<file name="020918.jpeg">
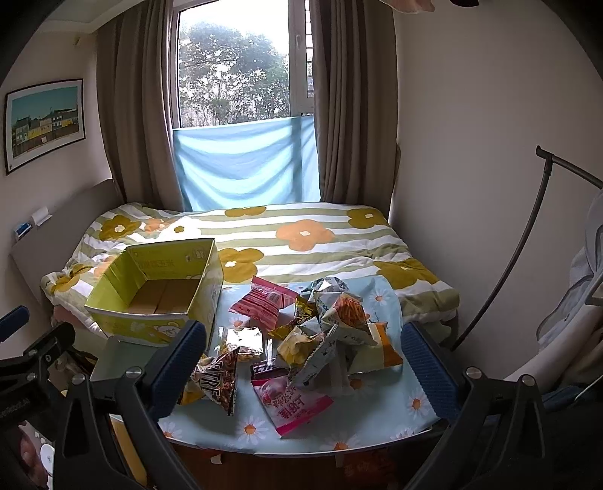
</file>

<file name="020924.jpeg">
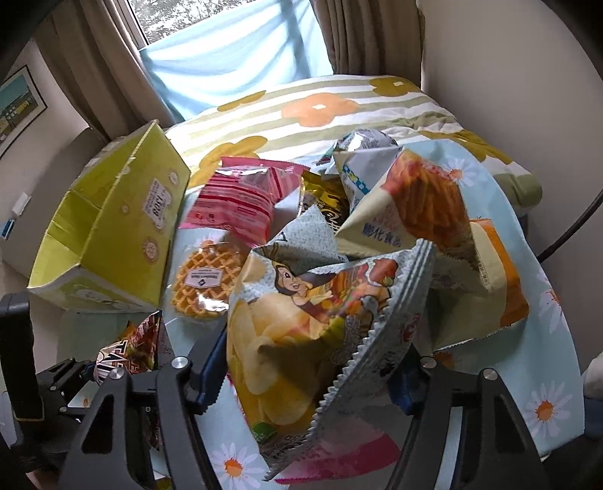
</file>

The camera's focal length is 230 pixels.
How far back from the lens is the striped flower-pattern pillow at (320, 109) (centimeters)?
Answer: 78.8 centimetres
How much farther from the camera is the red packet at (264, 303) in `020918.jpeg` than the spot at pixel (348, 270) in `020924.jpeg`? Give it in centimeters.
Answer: 38.3 centimetres
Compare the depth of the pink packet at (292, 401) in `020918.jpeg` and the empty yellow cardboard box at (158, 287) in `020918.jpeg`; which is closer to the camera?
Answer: the pink packet
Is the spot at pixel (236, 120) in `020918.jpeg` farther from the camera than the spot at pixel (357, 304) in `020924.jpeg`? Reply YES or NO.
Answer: YES
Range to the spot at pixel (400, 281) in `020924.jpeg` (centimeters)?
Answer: 7.1 centimetres
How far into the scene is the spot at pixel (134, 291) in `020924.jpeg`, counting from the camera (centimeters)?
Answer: 20.5 centimetres
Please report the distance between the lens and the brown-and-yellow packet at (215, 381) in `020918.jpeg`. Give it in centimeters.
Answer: 30.7 centimetres
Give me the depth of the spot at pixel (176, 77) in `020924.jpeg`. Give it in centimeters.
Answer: 105.1 centimetres
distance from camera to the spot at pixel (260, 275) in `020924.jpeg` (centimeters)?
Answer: 9.3 centimetres
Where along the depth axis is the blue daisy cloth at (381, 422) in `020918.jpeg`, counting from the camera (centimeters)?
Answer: 30.7 centimetres
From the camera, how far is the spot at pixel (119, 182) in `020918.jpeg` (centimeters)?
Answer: 141.1 centimetres
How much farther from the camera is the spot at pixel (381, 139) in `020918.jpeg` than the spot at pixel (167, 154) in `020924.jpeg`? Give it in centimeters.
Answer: 118.5 centimetres
